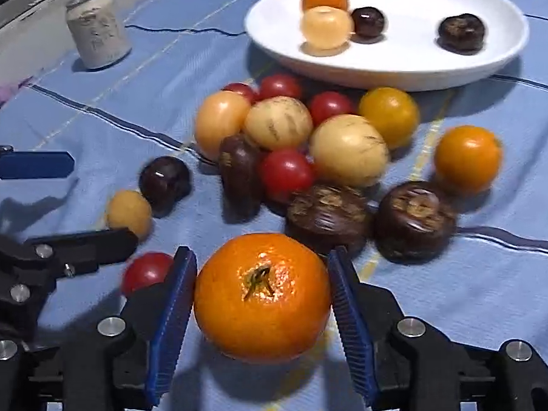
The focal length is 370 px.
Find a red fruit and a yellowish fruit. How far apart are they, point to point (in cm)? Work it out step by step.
Red fruit: pixel (286, 171), depth ≈ 19.2 cm
Yellowish fruit: pixel (350, 155), depth ≈ 18.3 cm
Difference across the image ≈ 3.3 cm
Depth difference = 19.2 - 18.3 = 0.9 cm
Straight-line distance = sqrt(difference across the image^2 + depth difference^2) = sqrt(3.3^2 + 0.9^2) = 3.4 cm
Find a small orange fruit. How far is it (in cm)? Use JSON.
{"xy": [262, 297], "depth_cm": 10.4}
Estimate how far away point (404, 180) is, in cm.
20.2
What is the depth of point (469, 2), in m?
0.32
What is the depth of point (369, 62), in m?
0.28
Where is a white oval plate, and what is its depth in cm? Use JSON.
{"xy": [414, 1], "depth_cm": 36.2}
